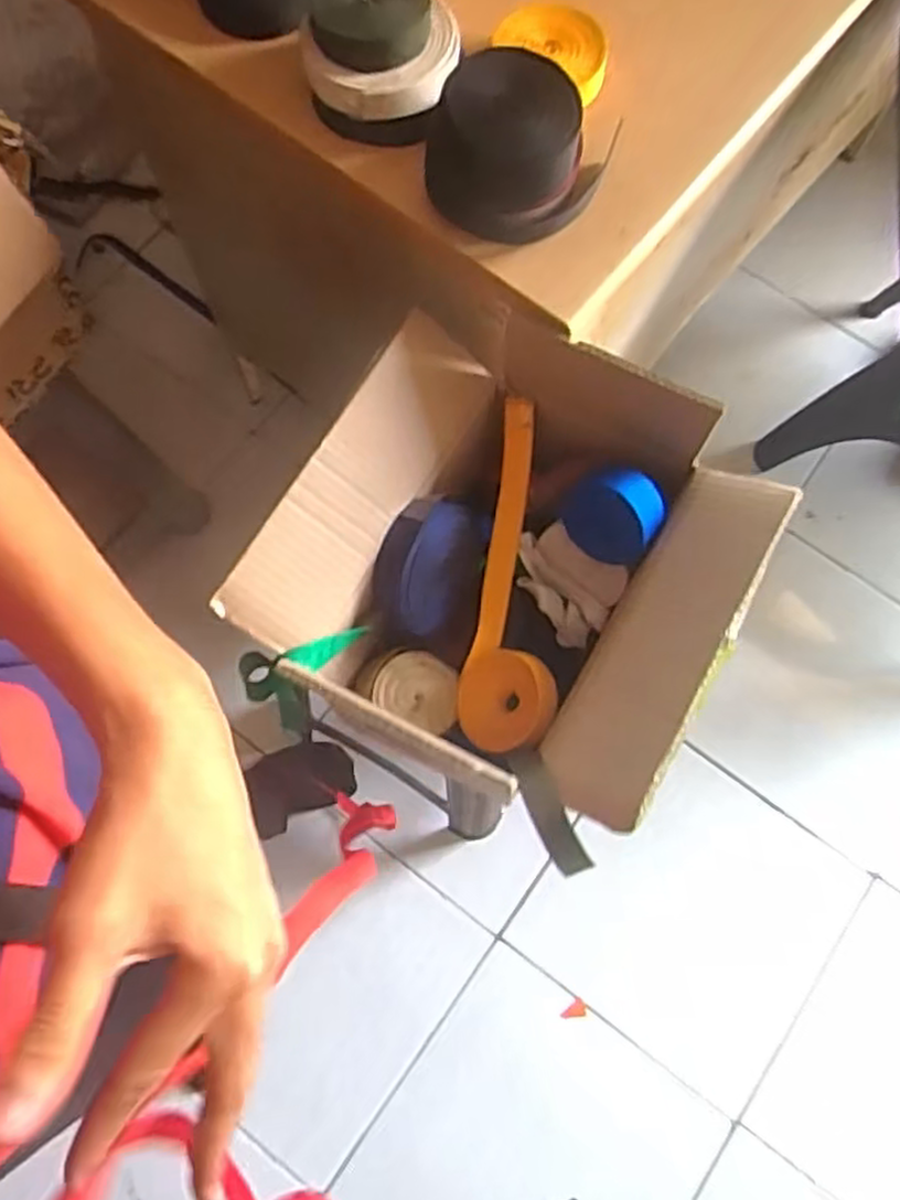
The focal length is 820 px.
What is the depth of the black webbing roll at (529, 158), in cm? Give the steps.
Opposite edges: (516, 47), (516, 246)
Physical size: about 14.8 cm
Size in the image = 246 - 47 = 199 px
Depth = focal length * physical size / size in the image = 820 * 14.8 / 199 = 61.0 cm
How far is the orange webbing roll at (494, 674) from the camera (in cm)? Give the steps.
Opposite edges: (507, 396), (507, 753)
Physical size: about 31.2 cm
Size in the image = 753 - 396 = 357 px
Depth = focal length * physical size / size in the image = 820 * 31.2 / 357 = 71.7 cm
